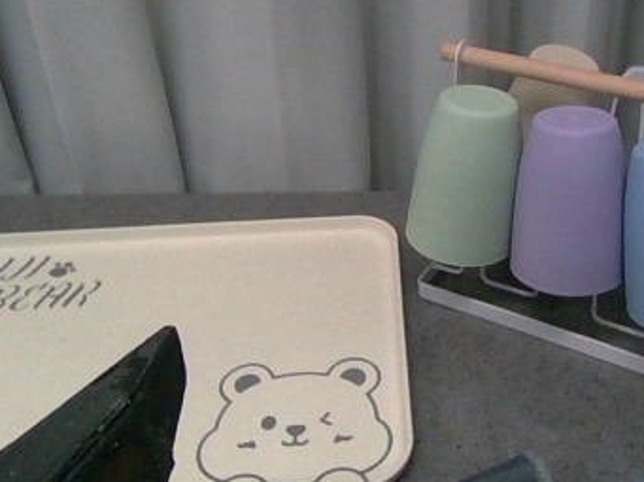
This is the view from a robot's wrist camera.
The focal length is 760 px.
The horizontal direction the purple cup at <565, 248> must move in the image to reach the green cup at <461, 201> is left.
The vertical direction in the picture that takes the purple cup at <565, 248> to the plate at <4, 324> is down.
Moving the plate at <4, 324> over to the green cup at <461, 201> requires a horizontal shift in the frame to the right.
Considering only the image's vertical axis, the way the plate at <4, 324> lies from the green cup at <461, 201> is down.
If the cup rack at <595, 327> were picked up and set down at the green cup at <461, 201>, it would have traveled across the image to the left.
In image terms, the vertical direction the purple cup at <565, 248> must move to reach the cup rack at <595, 327> is down.
